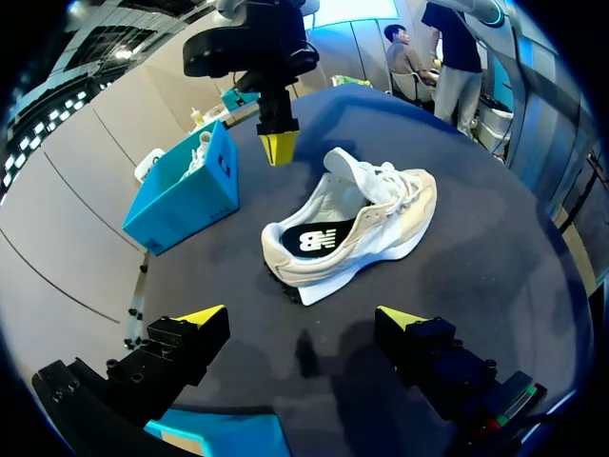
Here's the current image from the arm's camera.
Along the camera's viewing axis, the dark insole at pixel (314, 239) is 0.242 meters out.
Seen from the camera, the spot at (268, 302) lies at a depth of 0.296 meters.
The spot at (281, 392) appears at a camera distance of 0.209 meters.
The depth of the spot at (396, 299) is 0.239 meters.
